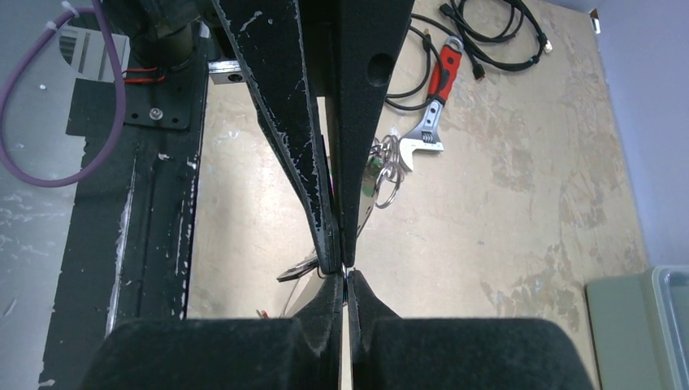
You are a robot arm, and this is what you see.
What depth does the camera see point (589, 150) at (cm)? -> ~61.0 cm.
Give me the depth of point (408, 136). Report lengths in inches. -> ~19.0 in.
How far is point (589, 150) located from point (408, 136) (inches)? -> ~14.2 in.
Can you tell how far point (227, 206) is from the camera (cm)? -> ~39.9 cm.
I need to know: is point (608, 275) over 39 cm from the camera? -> Yes.
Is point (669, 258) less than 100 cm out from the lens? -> Yes.
